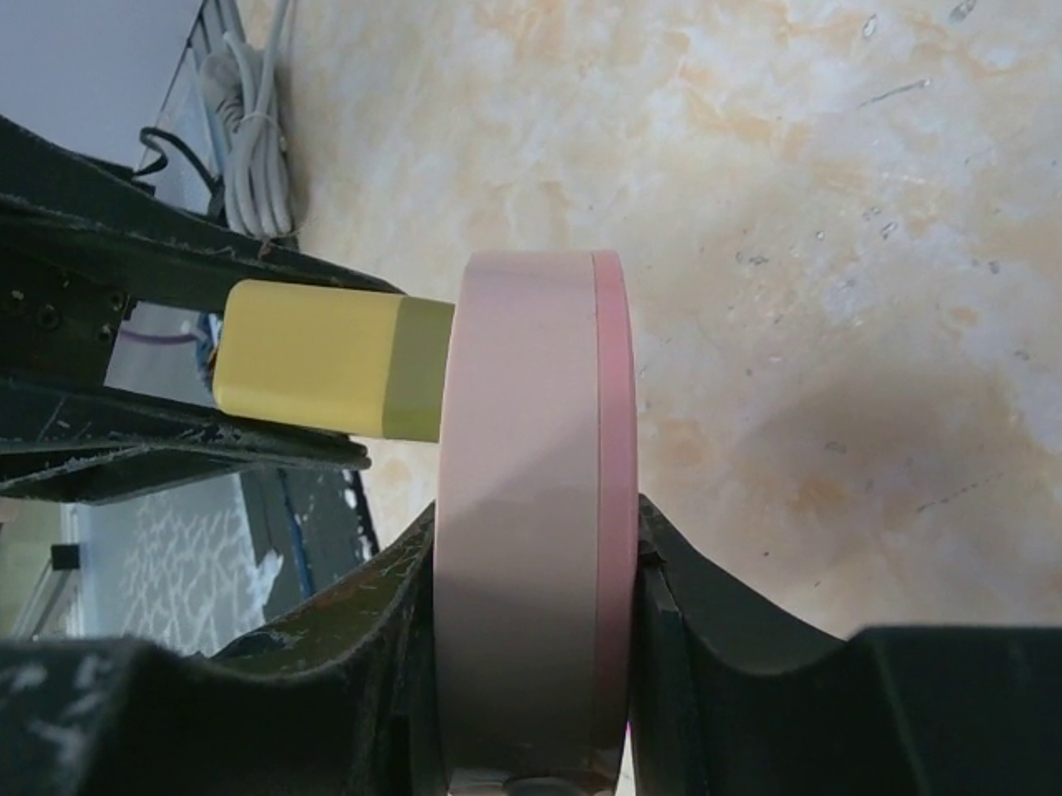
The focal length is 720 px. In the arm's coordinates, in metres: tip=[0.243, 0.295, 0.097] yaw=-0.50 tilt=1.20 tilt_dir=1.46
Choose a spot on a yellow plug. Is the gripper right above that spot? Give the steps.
Yellow plug: pixel (332, 355)
Going straight down, the gripper lands at: (753, 509)
Offset right in the picture ≈ -0.010 m
Offset up in the picture ≈ 0.025 m
Picture right, in the arm's axes = (cos(yaw), sin(yaw)) = (cos(-0.50), sin(-0.50)) = (0.878, -0.479)
Picture up, in the arm's axes = (-sin(yaw), cos(yaw)) = (0.479, 0.878)
Move = offset right × picture right + offset up × picture up = -0.010 × (0.878, -0.479) + 0.025 × (0.479, 0.878) = (0.003, 0.027) m
New position = tip + move = (0.243, 0.295) + (0.003, 0.027) = (0.246, 0.322) m
Distance to move = √(0.003² + 0.027²) = 0.027 m
Lined up (within 0.02 m)? 0.027 ≥ 0.02, so no
